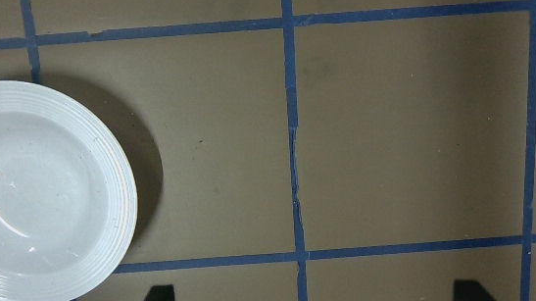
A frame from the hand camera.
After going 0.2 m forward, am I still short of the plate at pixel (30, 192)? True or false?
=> true
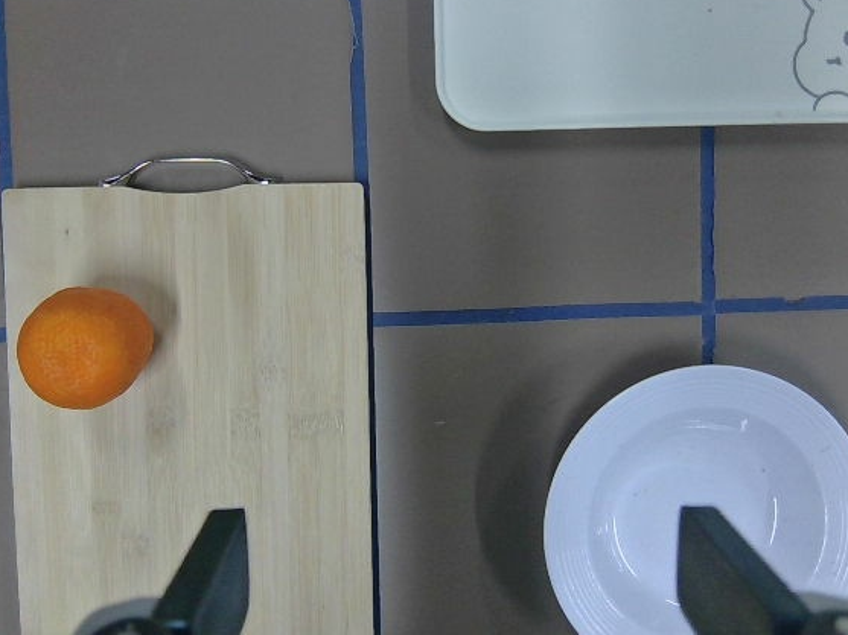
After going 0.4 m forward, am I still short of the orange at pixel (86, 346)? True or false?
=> false
